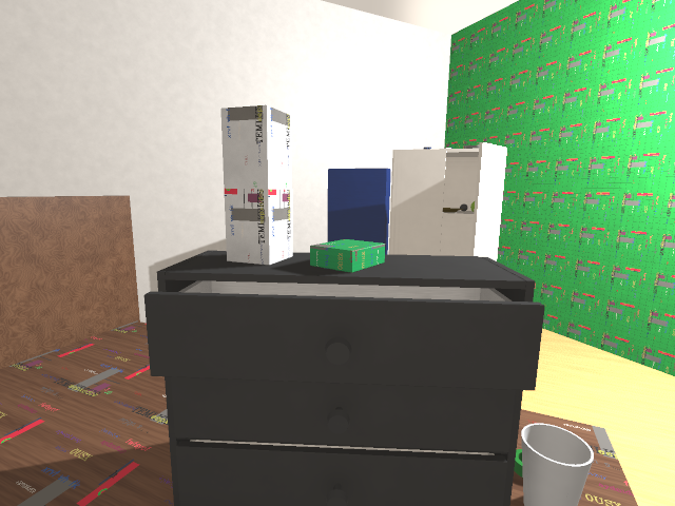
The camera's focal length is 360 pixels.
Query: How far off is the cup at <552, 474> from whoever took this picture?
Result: The z-distance from the camera to the cup at <552, 474> is 46.3 cm.
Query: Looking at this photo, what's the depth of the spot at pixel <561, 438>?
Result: The distance from the camera to the spot at pixel <561, 438> is 52.1 cm.
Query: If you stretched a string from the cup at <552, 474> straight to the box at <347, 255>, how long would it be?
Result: Measured in 3D, the distance from the cup at <552, 474> to the box at <347, 255> is 38.2 cm.
